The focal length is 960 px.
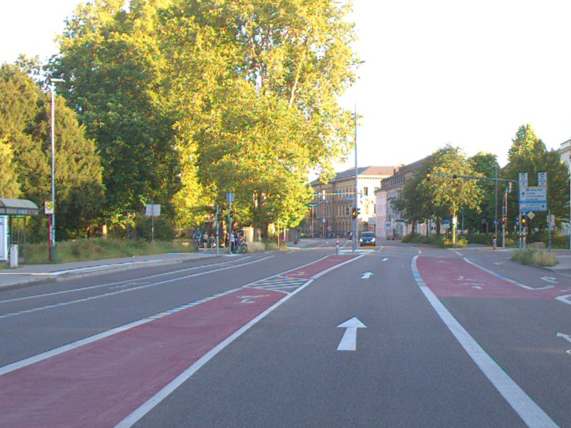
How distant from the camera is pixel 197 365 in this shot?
1062 centimetres

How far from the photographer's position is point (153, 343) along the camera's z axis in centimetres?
1301

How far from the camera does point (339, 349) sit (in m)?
12.2

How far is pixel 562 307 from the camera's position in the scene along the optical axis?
19216mm

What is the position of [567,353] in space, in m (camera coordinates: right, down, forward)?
(3.58, 1.69, 11.80)

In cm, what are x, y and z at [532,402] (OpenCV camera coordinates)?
(219, 160, 829)

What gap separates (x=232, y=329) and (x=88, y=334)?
2233 mm

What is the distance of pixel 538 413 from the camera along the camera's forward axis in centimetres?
781

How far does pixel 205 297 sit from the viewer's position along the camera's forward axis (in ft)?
74.8

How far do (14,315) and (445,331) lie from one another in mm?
9342

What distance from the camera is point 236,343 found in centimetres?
1268

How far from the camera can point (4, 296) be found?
26.8 metres

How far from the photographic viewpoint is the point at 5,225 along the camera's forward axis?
143ft

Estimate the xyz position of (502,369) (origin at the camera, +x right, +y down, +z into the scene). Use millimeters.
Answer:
(2400, 1641, 10370)

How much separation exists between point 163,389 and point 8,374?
2.30 metres
